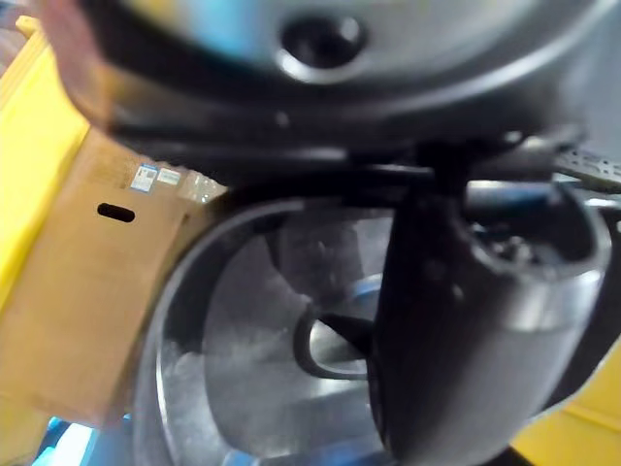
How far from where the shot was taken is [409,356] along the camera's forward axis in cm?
6.1

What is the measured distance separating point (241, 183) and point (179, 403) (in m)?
0.070

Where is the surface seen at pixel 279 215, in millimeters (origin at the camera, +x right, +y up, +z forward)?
(-11, 9, 73)

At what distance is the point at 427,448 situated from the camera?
0.207ft

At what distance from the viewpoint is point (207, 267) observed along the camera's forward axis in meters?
0.076

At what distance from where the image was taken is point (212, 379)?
9.9 cm

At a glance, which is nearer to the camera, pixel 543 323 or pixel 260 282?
pixel 543 323

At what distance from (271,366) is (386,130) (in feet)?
0.304

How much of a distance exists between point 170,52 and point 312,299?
0.079 metres

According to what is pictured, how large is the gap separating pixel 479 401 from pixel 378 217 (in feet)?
0.153

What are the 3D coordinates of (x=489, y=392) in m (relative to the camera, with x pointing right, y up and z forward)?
(0.030, -0.026, 0.053)

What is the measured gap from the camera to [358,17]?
37mm

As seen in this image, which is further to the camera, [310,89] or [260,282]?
[260,282]

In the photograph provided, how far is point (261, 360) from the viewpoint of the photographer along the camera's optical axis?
4.22 inches

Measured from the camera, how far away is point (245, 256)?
86 millimetres

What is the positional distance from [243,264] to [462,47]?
0.239ft

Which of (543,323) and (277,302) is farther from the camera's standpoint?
(277,302)

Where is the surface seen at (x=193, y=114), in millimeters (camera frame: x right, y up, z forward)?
(-21, 21, 46)

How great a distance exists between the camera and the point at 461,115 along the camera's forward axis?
1.84 inches

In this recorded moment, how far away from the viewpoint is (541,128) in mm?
51
